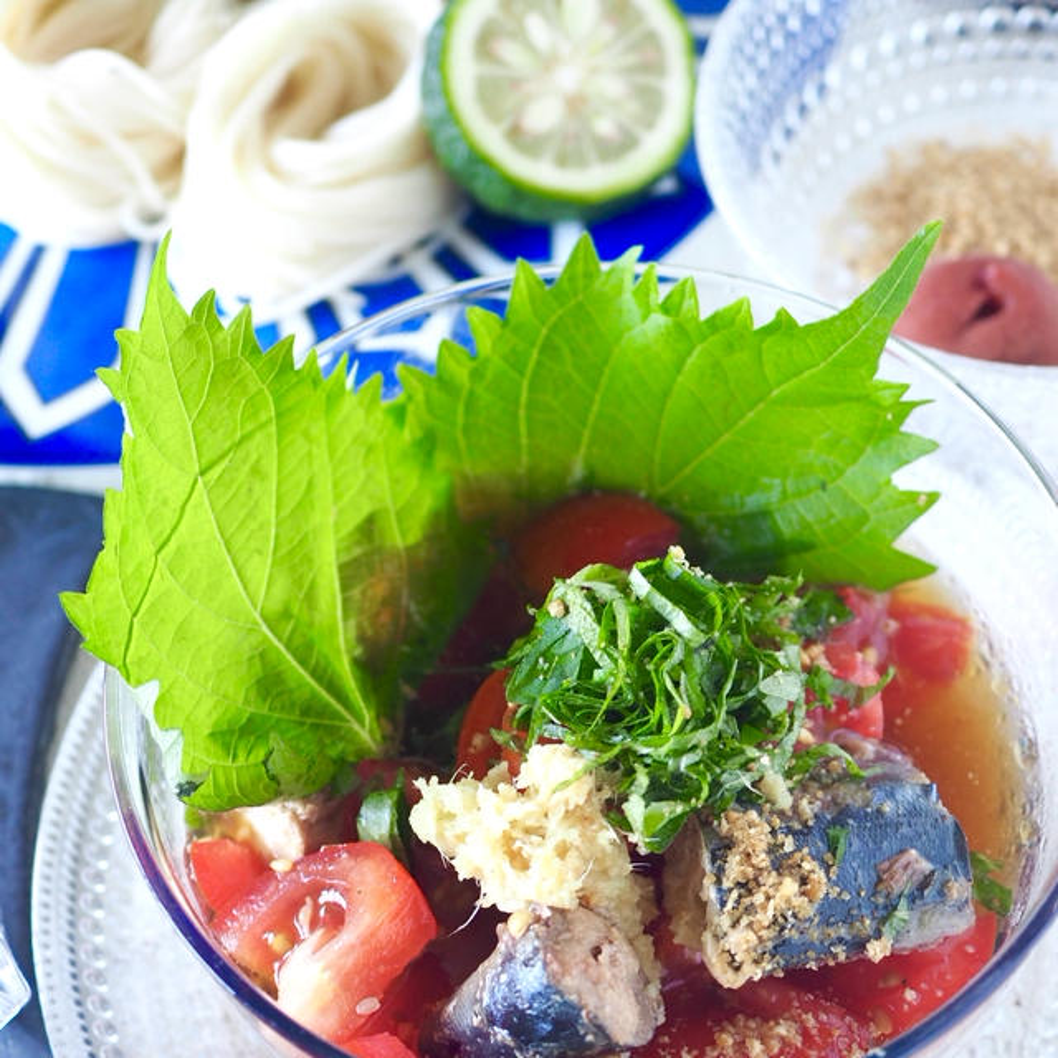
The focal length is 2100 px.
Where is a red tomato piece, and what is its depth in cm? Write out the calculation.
Position in the image: (331, 933)
Edges: (243, 967), (424, 896)
Apparent size = √((424 − 243)² + (967 − 896)²) = 194 px
Actual size ≈ 2.5 cm
Distance = focal length × actual size / apparent size = 2100 × 2.5 / 194 = 27.1 cm
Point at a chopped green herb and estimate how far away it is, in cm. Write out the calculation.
Position in the image: (665, 685)
Edges: (516, 648), (827, 751)
Apparent size = √((827 − 516)² + (751 − 648)²) = 328 px
Actual size ≈ 4.1 cm
Distance = focal length × actual size / apparent size = 2100 × 4.1 / 328 = 26.2 cm
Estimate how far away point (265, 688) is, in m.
0.286
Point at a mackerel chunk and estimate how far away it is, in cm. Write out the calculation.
Position in the image: (822, 870)
Edges: (670, 913), (961, 834)
Apparent size = √((961 − 670)² + (913 − 834)²) = 302 px
Actual size ≈ 3.7 cm
Distance = focal length × actual size / apparent size = 2100 × 3.7 / 302 = 25.7 cm
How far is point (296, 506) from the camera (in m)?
0.285
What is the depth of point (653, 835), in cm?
25.6
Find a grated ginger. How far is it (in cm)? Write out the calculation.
Position in the image: (539, 840)
Edges: (417, 781), (655, 910)
Apparent size = √((655 − 417)² + (910 − 781)²) = 271 px
Actual size ≈ 3.3 cm
Distance = focal length × actual size / apparent size = 2100 × 3.3 / 271 = 25.6 cm
